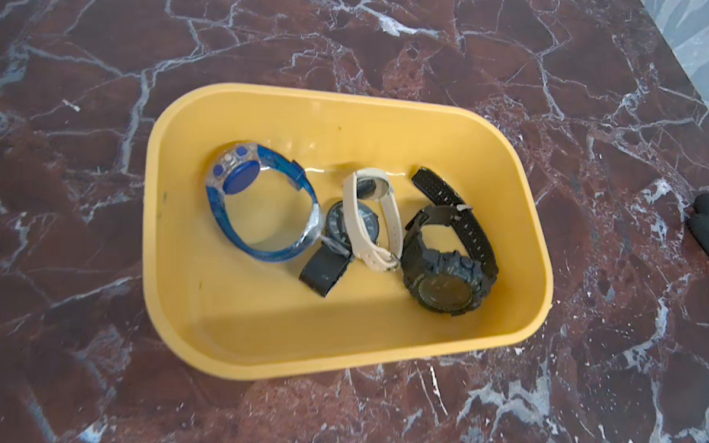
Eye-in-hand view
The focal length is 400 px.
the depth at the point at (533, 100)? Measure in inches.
17.0 inches.
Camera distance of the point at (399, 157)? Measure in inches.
12.9 inches.
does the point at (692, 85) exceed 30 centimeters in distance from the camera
Yes.
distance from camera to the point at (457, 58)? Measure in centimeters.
42.6 centimeters.
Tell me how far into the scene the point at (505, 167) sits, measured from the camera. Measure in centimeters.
30.2 centimeters.
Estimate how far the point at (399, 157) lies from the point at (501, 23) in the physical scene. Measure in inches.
10.0 inches.
